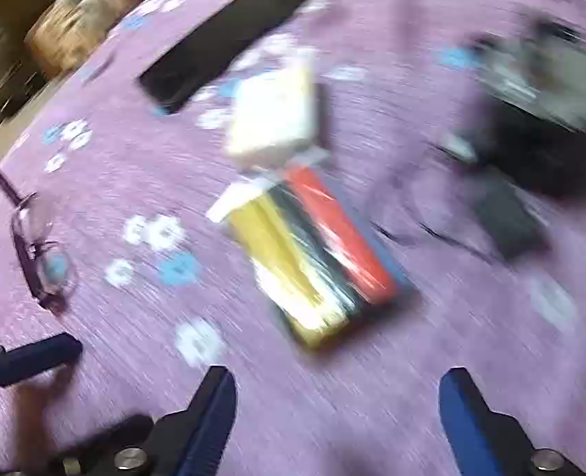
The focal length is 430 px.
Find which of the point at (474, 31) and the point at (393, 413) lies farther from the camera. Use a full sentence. In terms of distance to the camera, between the point at (474, 31) and the point at (393, 413) the larger belongs to the point at (474, 31).
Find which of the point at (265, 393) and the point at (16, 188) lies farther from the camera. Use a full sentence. In terms of distance to the camera, between the point at (265, 393) and the point at (16, 188) the larger belongs to the point at (16, 188).
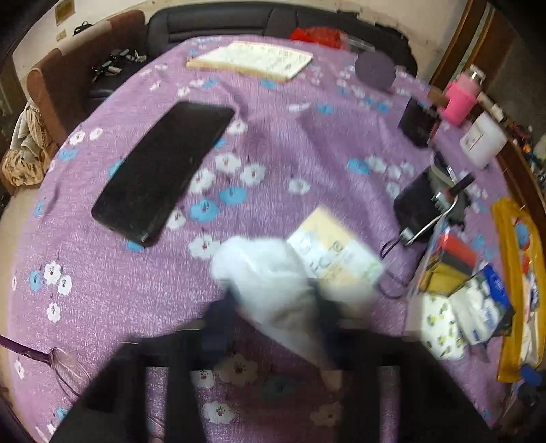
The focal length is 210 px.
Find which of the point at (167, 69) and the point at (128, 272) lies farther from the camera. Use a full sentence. In terms of distance to the camera, between the point at (167, 69) and the point at (128, 272) the larger belongs to the point at (167, 69).
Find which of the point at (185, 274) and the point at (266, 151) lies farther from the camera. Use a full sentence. In terms of distance to the camera, between the point at (185, 274) and the point at (266, 151) the larger belongs to the point at (266, 151).
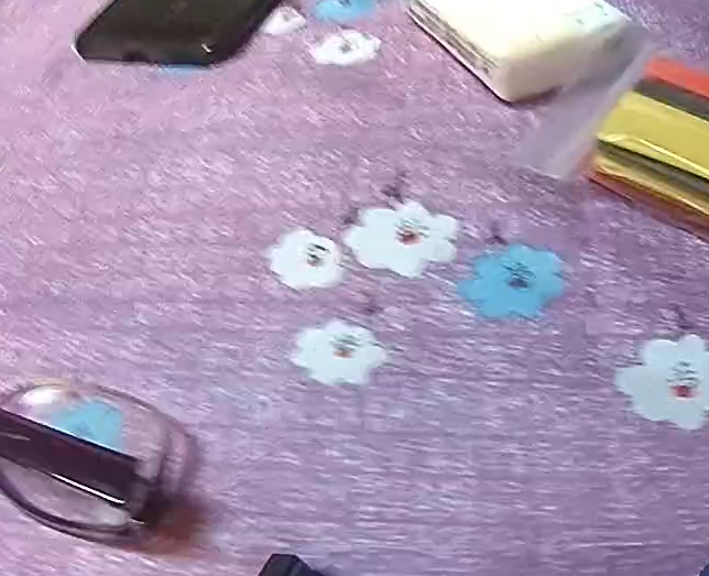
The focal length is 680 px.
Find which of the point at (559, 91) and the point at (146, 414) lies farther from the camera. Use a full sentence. In terms of distance to the camera, between the point at (559, 91) and the point at (146, 414) the larger belongs to the point at (559, 91).
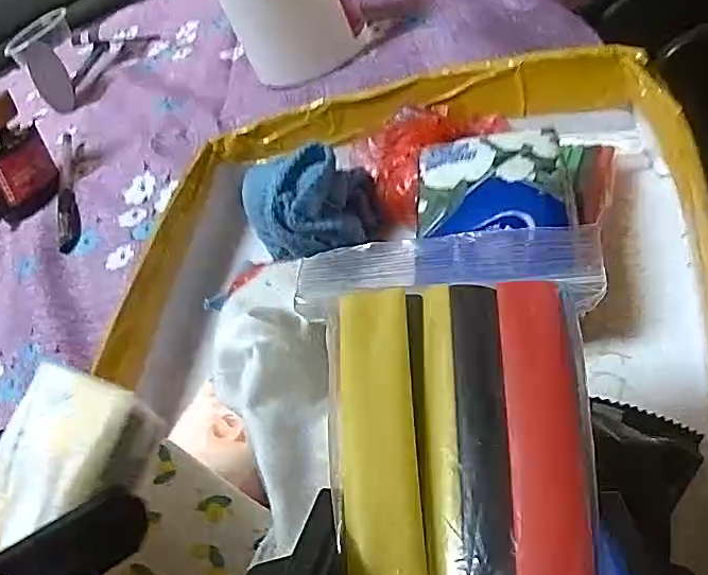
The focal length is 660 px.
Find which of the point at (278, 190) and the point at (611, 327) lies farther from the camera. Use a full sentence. In terms of distance to the camera, between the point at (278, 190) and the point at (611, 327) the larger belongs to the point at (278, 190).
